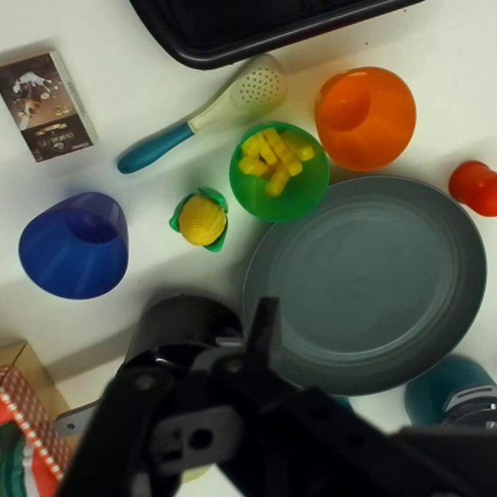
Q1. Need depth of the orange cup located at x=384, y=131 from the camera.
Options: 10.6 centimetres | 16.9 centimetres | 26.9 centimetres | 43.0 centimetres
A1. 43.0 centimetres

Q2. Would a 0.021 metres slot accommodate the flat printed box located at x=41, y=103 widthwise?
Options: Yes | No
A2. No

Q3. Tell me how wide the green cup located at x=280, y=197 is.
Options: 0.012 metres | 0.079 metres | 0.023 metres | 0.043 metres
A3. 0.079 metres

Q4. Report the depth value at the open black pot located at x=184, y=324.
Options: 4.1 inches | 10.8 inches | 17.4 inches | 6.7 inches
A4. 17.4 inches

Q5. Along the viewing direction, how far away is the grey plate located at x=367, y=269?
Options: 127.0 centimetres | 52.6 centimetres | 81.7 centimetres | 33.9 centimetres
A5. 52.6 centimetres

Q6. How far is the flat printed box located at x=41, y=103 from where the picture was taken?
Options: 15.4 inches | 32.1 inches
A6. 15.4 inches

